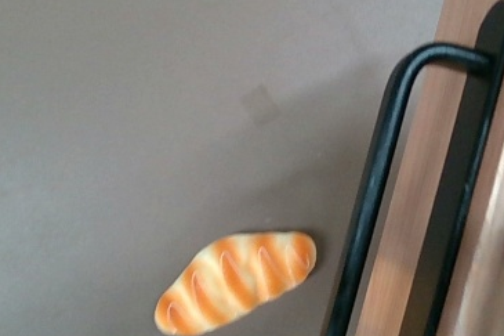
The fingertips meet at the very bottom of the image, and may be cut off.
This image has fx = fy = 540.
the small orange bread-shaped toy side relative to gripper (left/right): left
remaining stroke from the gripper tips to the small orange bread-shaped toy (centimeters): 23.0
